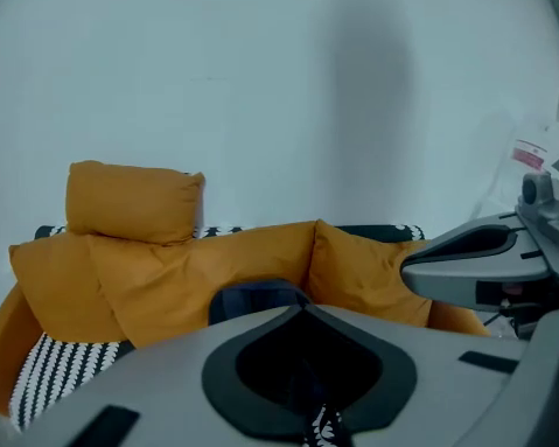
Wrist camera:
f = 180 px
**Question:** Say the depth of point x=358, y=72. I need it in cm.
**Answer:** 32.5 cm, roughly.

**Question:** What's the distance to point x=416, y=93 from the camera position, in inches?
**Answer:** Around 13.6 in.

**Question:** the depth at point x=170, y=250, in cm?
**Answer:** It's 34.8 cm away.

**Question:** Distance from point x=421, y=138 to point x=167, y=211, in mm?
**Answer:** Approximately 747 mm.

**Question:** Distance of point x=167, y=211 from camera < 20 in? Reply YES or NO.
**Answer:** YES

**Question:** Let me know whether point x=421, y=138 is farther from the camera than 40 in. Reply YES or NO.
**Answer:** NO

